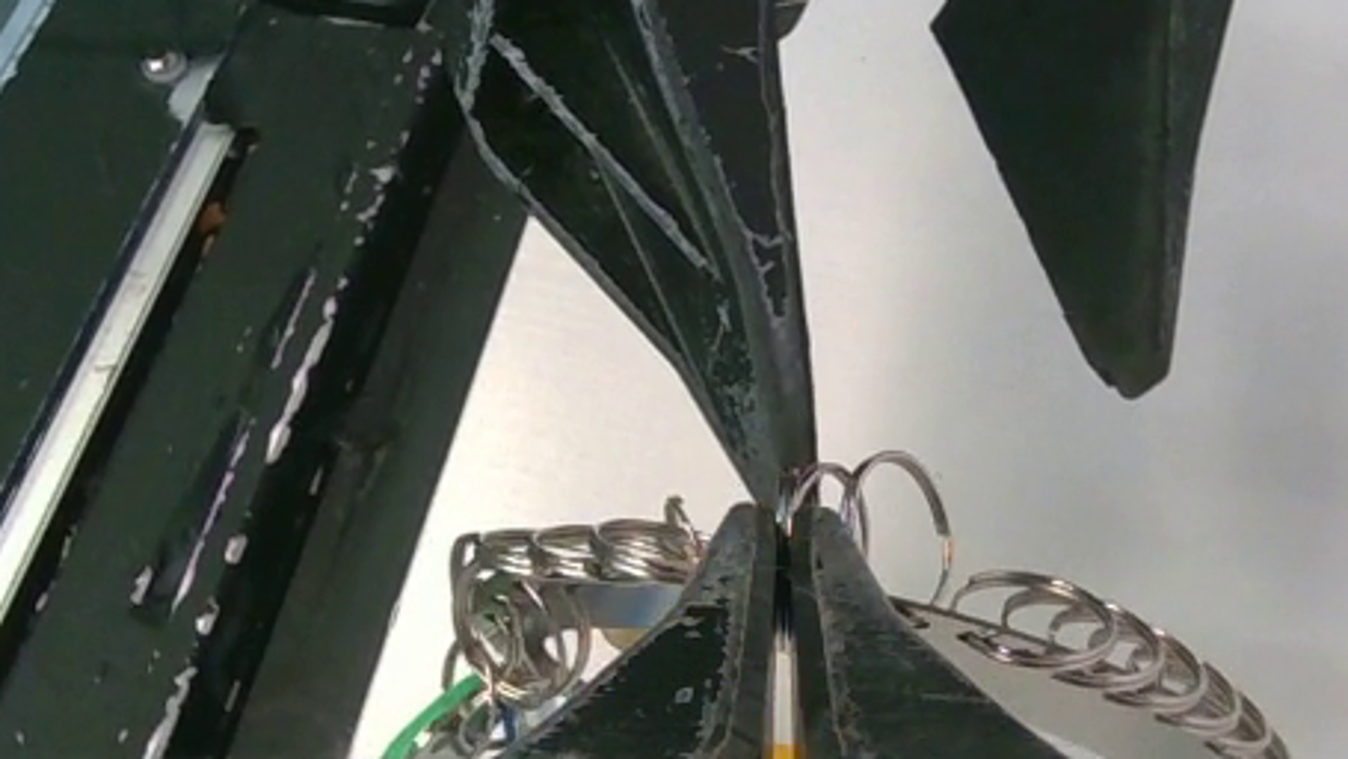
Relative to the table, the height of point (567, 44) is 15.4 cm.
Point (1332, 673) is 0.0 cm above the table.
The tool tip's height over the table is 14.9 cm.
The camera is 29.0 cm above the table.
